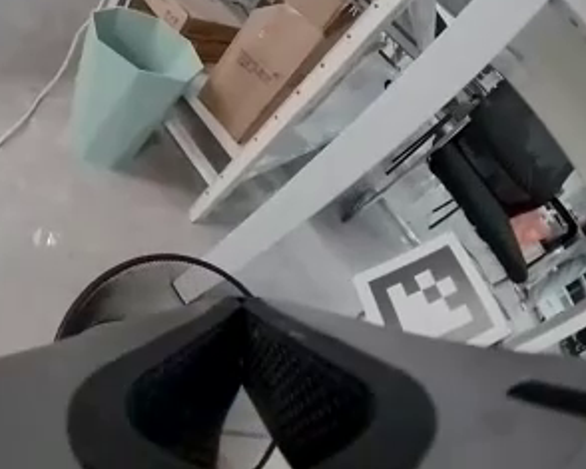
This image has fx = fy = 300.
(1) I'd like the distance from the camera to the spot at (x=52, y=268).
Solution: 412 mm
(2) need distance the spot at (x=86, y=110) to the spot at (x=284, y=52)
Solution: 390 mm
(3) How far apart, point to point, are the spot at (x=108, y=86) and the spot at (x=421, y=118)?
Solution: 459 mm
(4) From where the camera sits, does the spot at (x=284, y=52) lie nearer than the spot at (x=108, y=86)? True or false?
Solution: false
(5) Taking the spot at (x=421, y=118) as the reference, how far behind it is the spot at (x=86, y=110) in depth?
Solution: 154 mm
